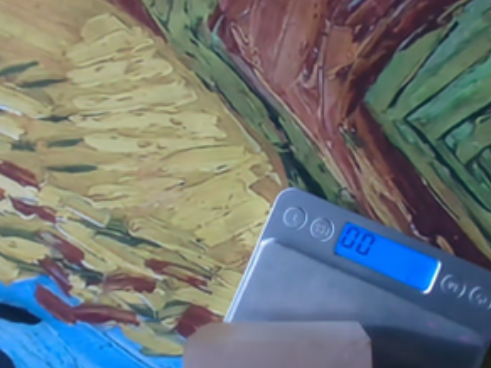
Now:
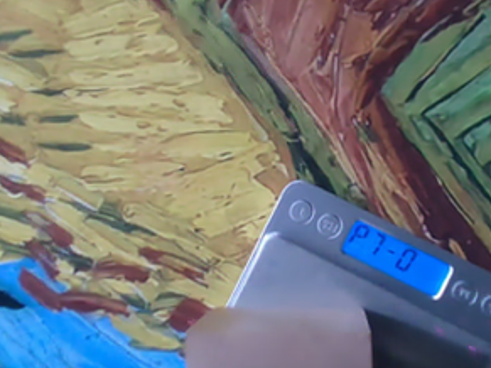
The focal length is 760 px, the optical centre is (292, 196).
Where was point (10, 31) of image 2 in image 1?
[18, 64]
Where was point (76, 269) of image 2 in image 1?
[88, 283]
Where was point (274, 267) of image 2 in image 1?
[271, 271]
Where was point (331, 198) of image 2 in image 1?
[322, 203]
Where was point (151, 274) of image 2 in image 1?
[157, 284]
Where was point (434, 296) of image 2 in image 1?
[424, 290]
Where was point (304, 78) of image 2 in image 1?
[291, 91]
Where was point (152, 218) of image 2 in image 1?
[156, 231]
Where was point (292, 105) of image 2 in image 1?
[282, 117]
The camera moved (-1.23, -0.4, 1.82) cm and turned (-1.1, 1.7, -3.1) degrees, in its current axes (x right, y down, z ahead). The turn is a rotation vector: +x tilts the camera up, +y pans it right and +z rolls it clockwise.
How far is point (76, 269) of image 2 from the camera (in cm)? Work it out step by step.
Match in image 1: (88, 283)
Lens distortion: small
Without the rotation = (88, 283) rotated by (1.1, -1.7, 3.1) degrees = (60, 257)
Shift in x = 60 - 76 = -16 px
Pixels from centre = 60 - 292 = -232 px
Depth = (focal length * move right - pixels from centre * move ahead) / shift = (760 * (-1.23) - (-232) * 1.82) / (-16) = (-934.8 - (-422.24)) / (-16) = -512.56 / (-16) = 32.0 cm
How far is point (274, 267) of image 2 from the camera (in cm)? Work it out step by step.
Match in image 1: (271, 271)
Lens distortion: small
Without the rotation = (271, 271) rotated by (1.1, -1.7, 3.1) degrees = (245, 255)
Shift in x = 245 - 274 = -29 px
Pixels from centre = 245 - 292 = -47 px
Depth = (focal length * move right - pixels from centre * move ahead) / shift = (760 * (-1.23) - (-47) * 1.82) / (-29) = (-934.8 - (-85.54)) / (-29) = -849.26 / (-29) = 29.3 cm
